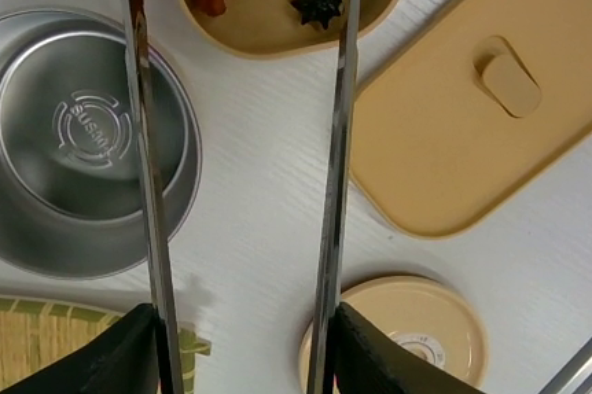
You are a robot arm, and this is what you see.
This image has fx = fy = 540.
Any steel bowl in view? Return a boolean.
True
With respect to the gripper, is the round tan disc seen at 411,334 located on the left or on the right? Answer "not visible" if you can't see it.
Right.
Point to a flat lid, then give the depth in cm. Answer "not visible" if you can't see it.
507,94, 27.6 cm
